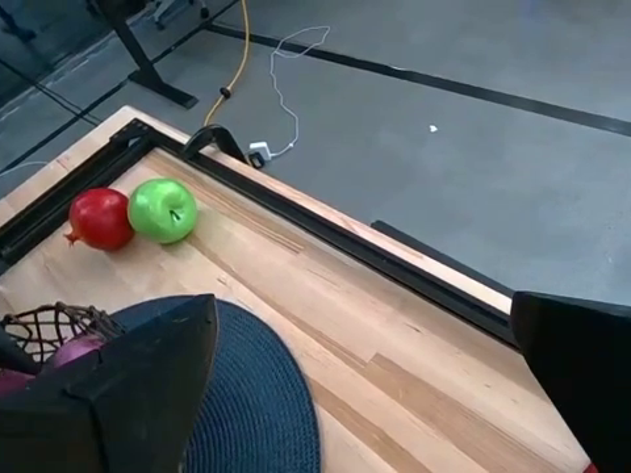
Query: Find the distance between pixel <526, 304> and the camera. Give it in inches.
Result: Approximately 4 inches.
Query: Depth of pixel <530, 386> from the viewer, in inches?
Result: Approximately 14 inches.
Query: how far is it pixel <421, 72> to pixel <454, 258>
Give it in inches.
Result: Approximately 47 inches.
